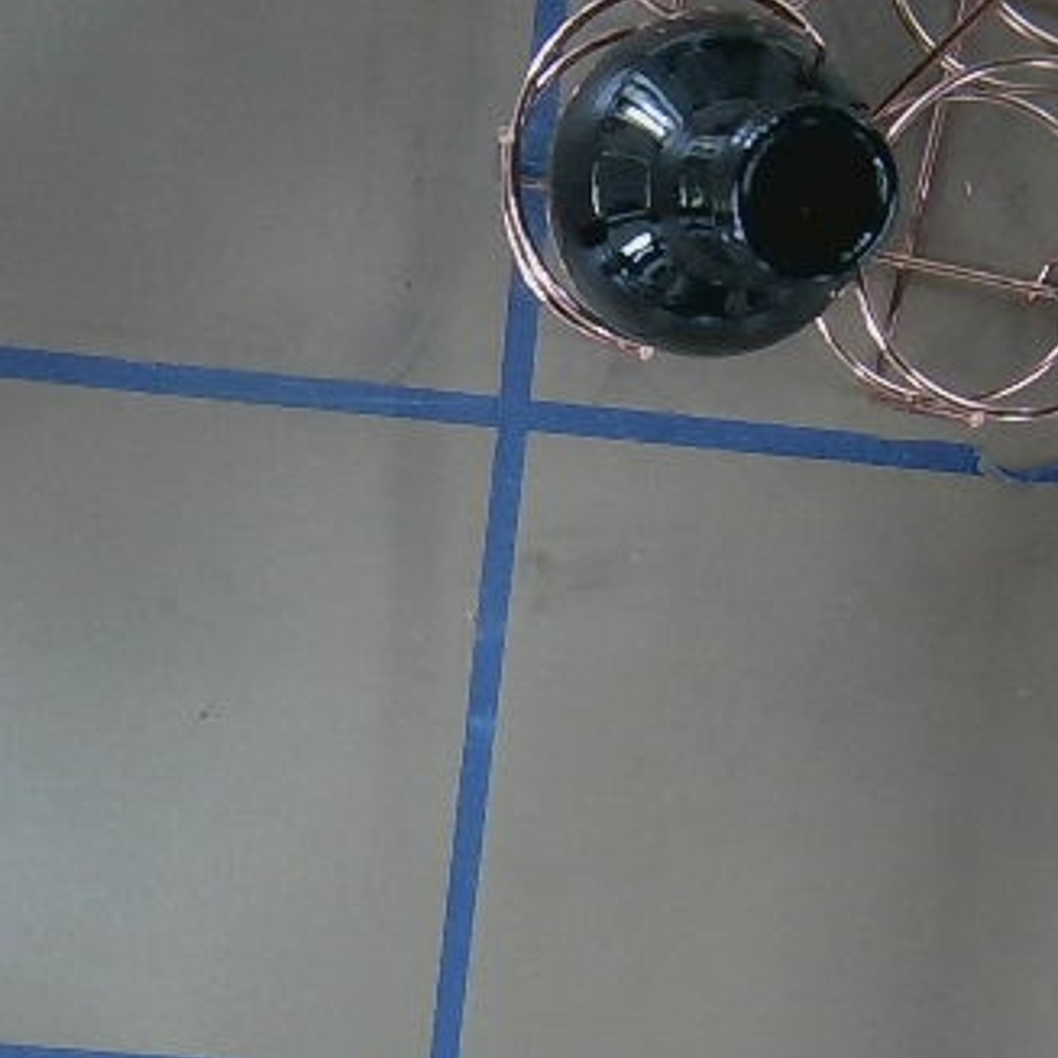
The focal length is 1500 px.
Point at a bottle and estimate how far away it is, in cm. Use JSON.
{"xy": [719, 173], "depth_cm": 23.9}
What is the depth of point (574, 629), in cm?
50.1
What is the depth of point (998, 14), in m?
0.46
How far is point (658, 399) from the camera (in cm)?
48.6
